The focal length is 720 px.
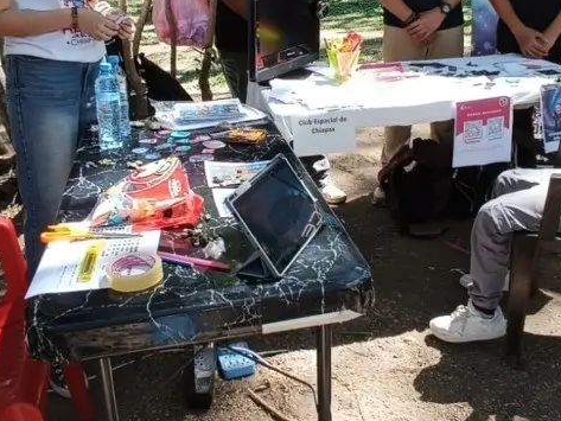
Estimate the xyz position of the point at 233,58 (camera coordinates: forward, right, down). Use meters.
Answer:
(3.36, -0.22, -0.73)

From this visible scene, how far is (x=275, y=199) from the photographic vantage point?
163 cm

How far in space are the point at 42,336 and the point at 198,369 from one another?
44.1 inches

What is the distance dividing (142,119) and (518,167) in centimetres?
164

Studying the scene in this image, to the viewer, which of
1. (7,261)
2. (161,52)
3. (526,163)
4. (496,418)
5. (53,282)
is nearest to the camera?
(53,282)

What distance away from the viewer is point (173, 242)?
1617mm

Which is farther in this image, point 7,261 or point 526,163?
point 526,163

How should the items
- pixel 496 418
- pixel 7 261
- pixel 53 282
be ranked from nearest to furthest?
pixel 53 282 < pixel 7 261 < pixel 496 418

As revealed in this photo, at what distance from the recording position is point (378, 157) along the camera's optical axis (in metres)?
4.38

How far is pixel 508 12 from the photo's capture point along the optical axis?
10.6ft

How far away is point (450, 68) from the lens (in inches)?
122

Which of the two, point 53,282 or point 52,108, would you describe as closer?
point 53,282

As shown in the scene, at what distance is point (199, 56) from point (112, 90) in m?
4.49

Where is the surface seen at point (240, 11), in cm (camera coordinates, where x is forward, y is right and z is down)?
(322, -18, -92)

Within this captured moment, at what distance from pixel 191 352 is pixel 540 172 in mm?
1420

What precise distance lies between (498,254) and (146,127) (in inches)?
50.2

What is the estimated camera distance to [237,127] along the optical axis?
2360 mm

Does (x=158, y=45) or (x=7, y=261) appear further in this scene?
(x=158, y=45)

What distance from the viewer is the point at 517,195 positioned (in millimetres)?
2448

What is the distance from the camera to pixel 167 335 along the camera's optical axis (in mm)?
1354

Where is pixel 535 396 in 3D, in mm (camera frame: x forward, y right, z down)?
(2365, 817, 587)

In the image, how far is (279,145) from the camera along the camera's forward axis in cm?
219

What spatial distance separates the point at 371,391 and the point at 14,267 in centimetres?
122
